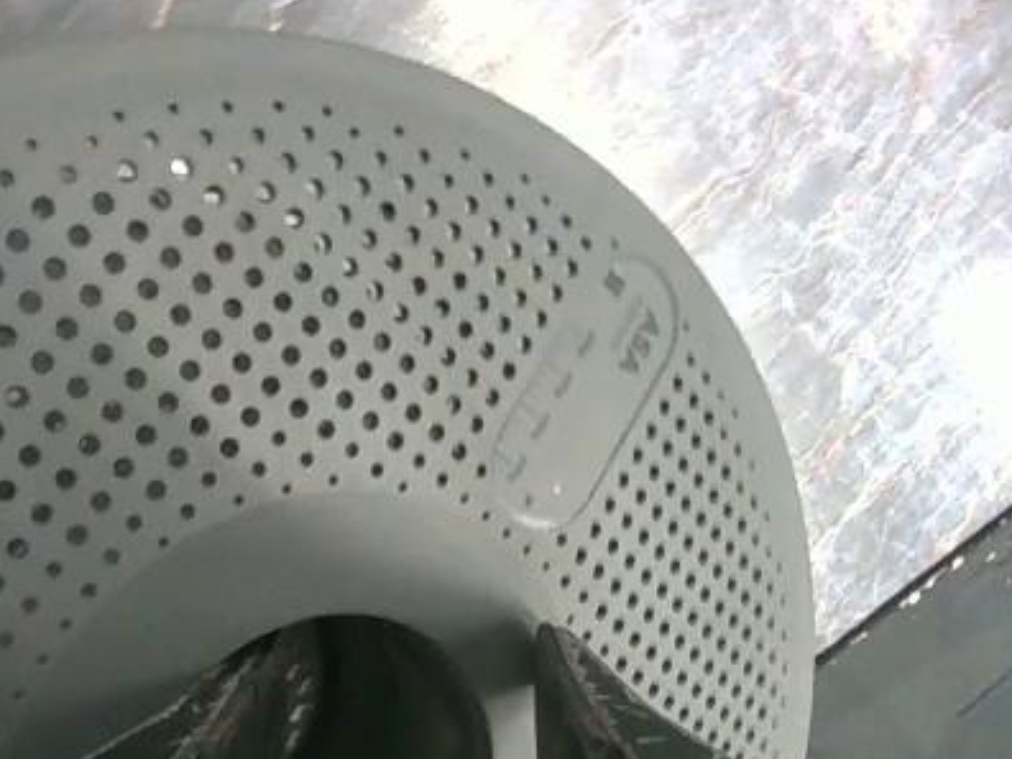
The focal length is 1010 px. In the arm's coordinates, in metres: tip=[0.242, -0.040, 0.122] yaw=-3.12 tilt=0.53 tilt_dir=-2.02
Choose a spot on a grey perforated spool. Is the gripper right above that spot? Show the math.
Grey perforated spool: at (100, 343)
Where the gripper would land: (403, 654)
Gap right in the image ≈ -0.037 m
Gap up in the image ≈ 0.050 m
Image right, in the arm's axes = (cos(yaw), sin(yaw)) = (cos(-3.12), sin(-3.12)) = (-1.000, -0.022)
Image up, in the arm's axes = (-sin(yaw), cos(yaw)) = (0.022, -1.000)
Move = gap right * image right + gap up * image up = -0.037 * (-1.000, -0.022) + 0.050 * (0.022, -1.000) = (0.038, -0.049) m
Target = tip + move = (0.242, -0.040) + (0.038, -0.049) = (0.280, -0.089) m
Distance to move = sqrt(0.038^2 + (-0.049)^2) = 0.062 m
Lined up (within 0.02 m)? 0.062 >= 0.02, so no
